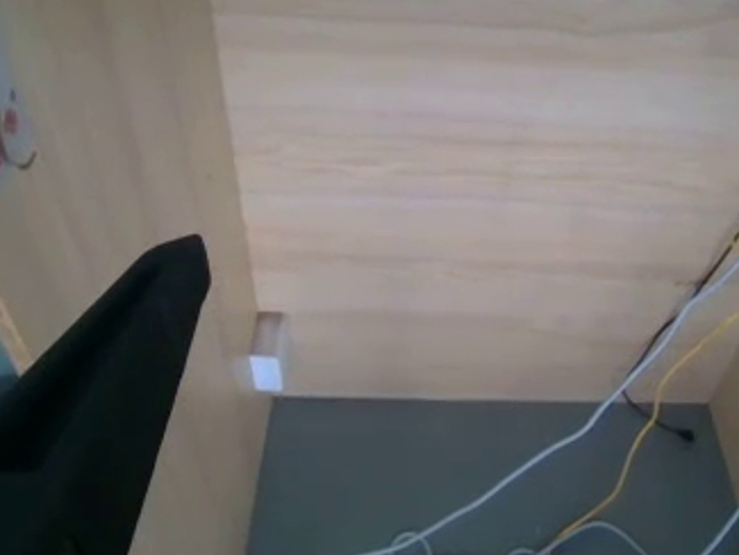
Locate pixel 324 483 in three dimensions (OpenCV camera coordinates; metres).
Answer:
(-0.066, 0.334, 1.225)

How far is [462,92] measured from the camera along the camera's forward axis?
89.8 centimetres

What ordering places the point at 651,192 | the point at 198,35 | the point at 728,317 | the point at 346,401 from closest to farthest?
the point at 198,35 → the point at 651,192 → the point at 728,317 → the point at 346,401

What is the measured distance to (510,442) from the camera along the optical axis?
1269 mm

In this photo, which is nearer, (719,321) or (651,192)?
(651,192)

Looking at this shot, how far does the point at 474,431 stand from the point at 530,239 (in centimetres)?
38.9

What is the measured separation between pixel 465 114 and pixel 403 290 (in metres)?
0.312

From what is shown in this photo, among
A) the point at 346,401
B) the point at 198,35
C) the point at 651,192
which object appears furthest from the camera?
the point at 346,401

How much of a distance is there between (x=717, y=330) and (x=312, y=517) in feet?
2.323

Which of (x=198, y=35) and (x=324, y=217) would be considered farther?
(x=324, y=217)

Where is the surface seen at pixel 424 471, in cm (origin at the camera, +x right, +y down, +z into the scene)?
(9.5, 32.4, 123.7)

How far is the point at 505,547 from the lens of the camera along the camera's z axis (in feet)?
3.789

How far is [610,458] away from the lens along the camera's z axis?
1.246m

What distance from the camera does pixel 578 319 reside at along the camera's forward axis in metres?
1.176

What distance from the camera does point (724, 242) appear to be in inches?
41.38

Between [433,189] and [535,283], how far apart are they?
0.238 meters

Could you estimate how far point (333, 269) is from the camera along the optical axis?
111.1 cm

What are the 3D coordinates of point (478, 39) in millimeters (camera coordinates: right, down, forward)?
(126, -263, 853)

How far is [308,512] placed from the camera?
1.198 meters

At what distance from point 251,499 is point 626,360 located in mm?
644

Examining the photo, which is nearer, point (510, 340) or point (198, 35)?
point (198, 35)

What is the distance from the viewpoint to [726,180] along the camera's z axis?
0.974 meters

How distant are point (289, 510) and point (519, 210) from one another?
0.585 metres
